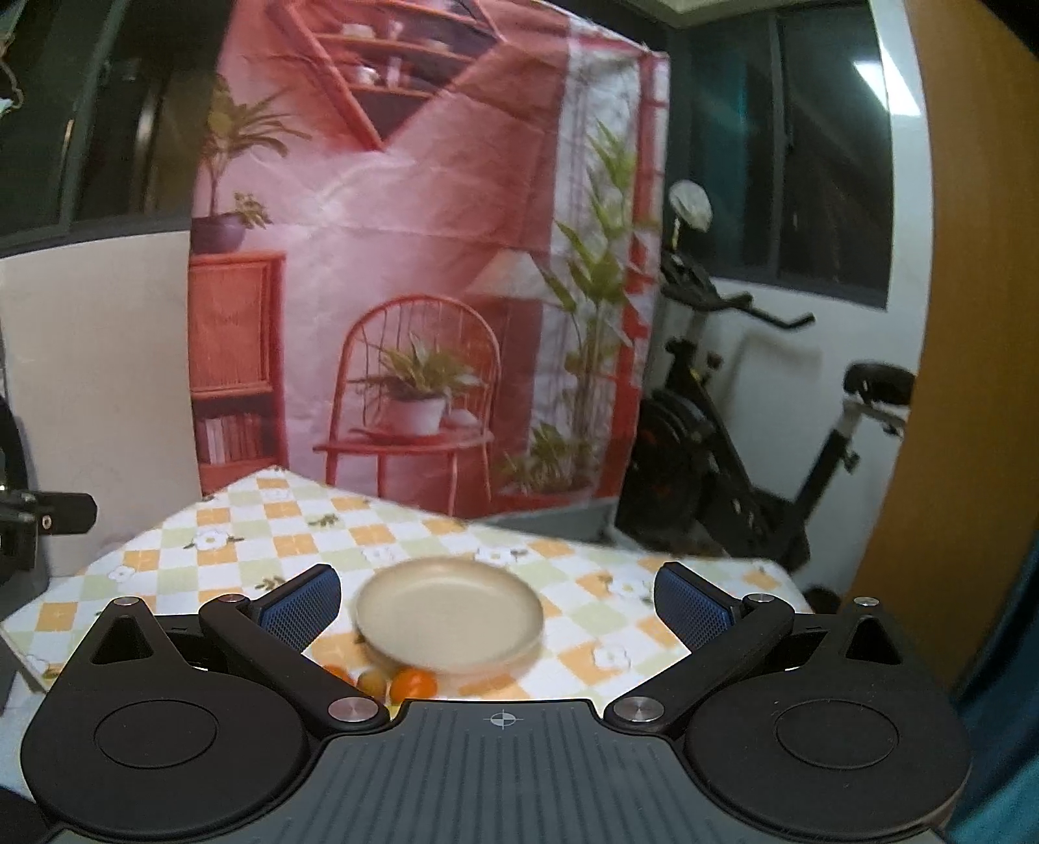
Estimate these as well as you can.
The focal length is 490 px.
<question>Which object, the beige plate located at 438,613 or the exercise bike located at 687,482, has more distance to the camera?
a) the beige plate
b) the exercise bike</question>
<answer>b</answer>
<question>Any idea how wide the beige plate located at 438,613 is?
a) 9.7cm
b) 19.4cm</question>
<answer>b</answer>
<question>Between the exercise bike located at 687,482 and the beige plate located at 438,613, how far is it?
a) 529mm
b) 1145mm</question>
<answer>b</answer>
